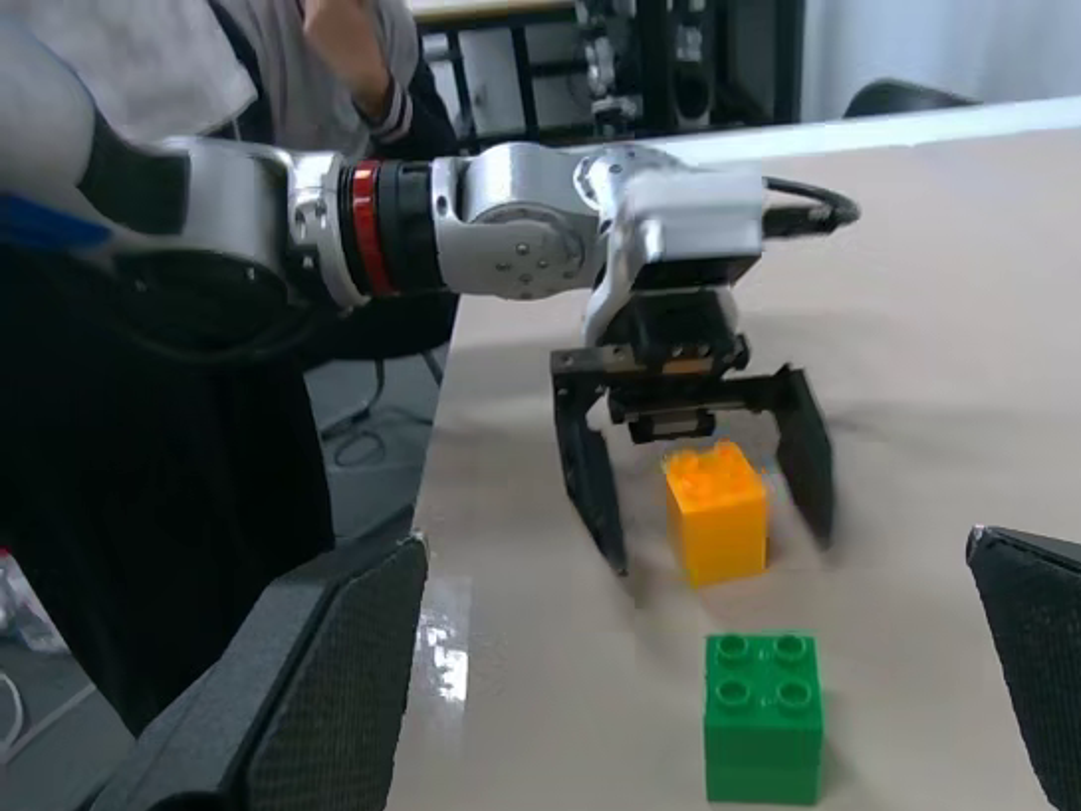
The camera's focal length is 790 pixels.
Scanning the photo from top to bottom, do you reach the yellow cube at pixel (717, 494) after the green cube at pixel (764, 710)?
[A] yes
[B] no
B
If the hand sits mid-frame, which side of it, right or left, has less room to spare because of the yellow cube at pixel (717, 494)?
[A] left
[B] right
B
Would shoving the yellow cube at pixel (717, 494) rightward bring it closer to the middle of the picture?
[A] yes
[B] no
B
